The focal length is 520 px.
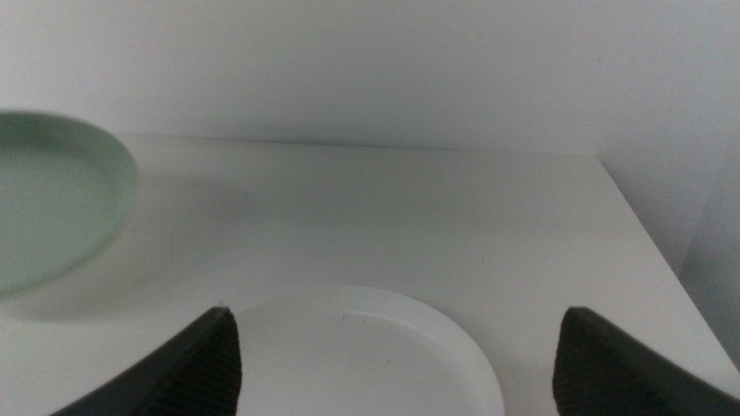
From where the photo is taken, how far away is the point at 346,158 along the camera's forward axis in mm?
611

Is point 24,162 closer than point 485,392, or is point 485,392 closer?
point 485,392

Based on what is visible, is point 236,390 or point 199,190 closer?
point 236,390

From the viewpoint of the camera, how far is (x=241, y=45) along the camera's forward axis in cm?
59.3

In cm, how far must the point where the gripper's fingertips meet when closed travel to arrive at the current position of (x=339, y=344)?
23.0

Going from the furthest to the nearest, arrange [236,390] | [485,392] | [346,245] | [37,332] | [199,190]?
1. [199,190]
2. [346,245]
3. [37,332]
4. [485,392]
5. [236,390]

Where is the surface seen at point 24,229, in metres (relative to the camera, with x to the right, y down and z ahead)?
(-0.263, 0.015, 0.409)

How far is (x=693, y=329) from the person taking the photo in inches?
14.42

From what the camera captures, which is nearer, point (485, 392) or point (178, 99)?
point (485, 392)

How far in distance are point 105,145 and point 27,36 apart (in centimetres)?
26.7

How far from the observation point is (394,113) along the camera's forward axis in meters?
0.619

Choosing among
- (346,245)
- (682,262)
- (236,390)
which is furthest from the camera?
(682,262)

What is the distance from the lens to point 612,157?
0.626 metres

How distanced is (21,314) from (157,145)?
0.311m

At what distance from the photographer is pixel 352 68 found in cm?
59.6

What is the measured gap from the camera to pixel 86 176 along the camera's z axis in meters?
0.448

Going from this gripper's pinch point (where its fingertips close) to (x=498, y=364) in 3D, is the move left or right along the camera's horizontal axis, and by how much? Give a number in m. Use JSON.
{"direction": "right", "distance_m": 0.080}

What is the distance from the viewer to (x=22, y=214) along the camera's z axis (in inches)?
16.50

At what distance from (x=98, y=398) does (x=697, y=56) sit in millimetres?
654

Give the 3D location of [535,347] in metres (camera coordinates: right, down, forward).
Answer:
(0.115, 0.091, 0.348)

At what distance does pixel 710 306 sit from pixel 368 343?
48.1cm

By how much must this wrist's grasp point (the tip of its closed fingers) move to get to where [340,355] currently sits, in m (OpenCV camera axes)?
(-0.021, 0.060, 0.214)

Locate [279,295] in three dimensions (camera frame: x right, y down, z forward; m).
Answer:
(-0.057, 0.058, 0.358)

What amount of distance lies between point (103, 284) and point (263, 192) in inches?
7.24

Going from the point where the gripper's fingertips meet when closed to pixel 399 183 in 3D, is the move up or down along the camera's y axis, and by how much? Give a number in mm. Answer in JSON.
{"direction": "up", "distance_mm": 62}

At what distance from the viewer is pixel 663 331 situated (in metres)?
0.365

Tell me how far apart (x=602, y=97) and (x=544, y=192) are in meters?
0.143
